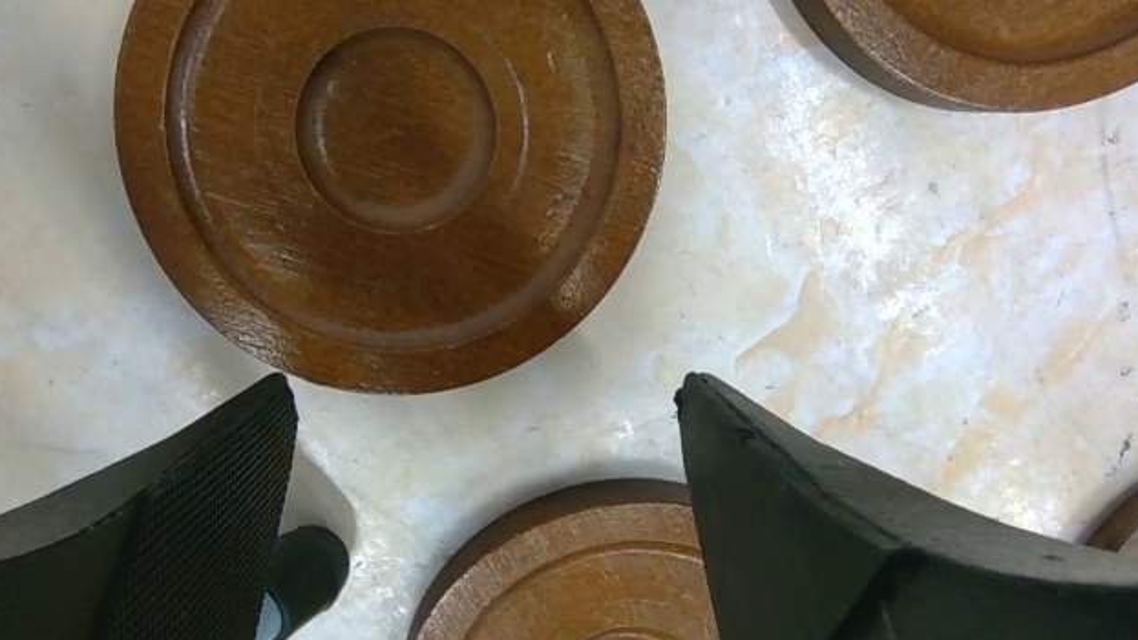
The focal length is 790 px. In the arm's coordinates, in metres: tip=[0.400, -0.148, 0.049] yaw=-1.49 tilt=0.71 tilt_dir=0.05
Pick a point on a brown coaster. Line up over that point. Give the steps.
Brown coaster: pixel (389, 119)
Where the gripper would land: (483, 367)
Offset right in the picture ~ -0.019 m
Offset up in the picture ~ 0.052 m
Picture right, in the arm's axes = (cos(yaw), sin(yaw)) = (cos(-1.49), sin(-1.49)) = (0.081, -0.997)
Picture up, in the arm's axes = (-sin(yaw), cos(yaw)) = (0.997, 0.081)
Move = offset right * picture right + offset up * picture up = -0.019 * (0.081, -0.997) + 0.052 * (0.997, 0.081) = (0.050, 0.023) m
Target = tip + move = (0.400, -0.148) + (0.050, 0.023) = (0.450, -0.125) m
Length of the move = sqrt(0.050**2 + 0.023**2) = 0.055 m
Lined up already (within 0.02 m)? 0.055 >= 0.02, so no
